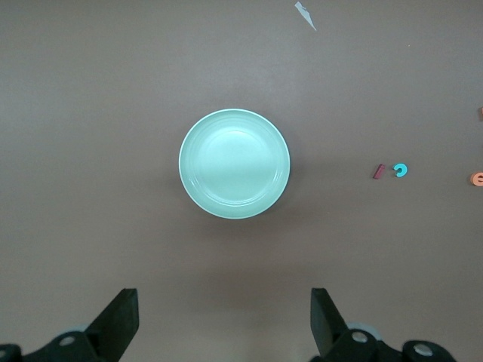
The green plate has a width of 19.8 cm.
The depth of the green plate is 54.0 cm.
